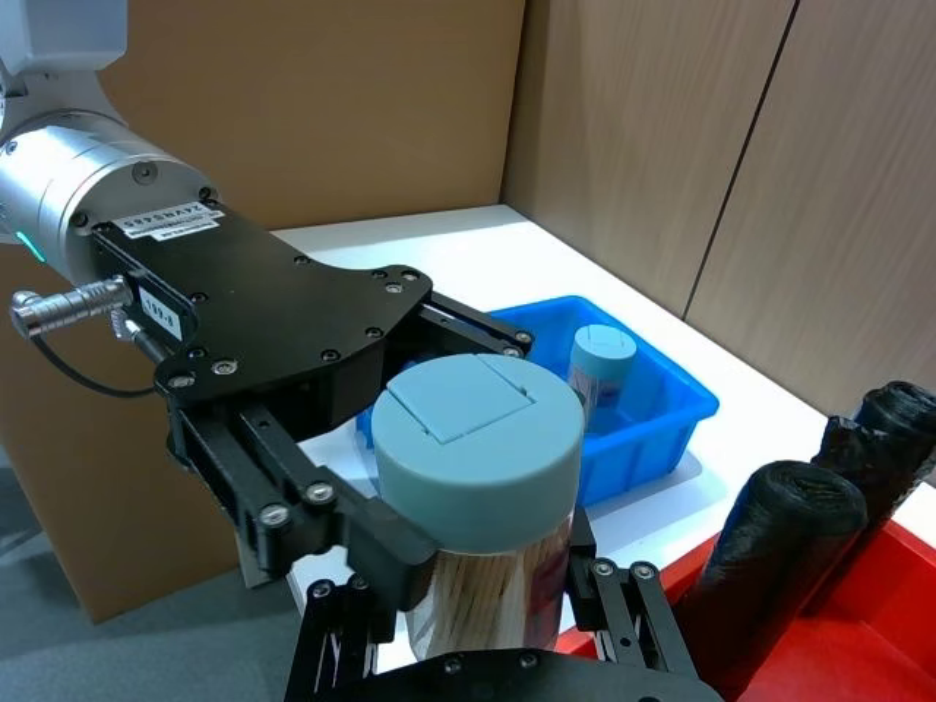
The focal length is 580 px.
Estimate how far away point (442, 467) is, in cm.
11.2
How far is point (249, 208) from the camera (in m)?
0.722
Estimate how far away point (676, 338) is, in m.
0.641
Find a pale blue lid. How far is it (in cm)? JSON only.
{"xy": [476, 432], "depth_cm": 12.0}
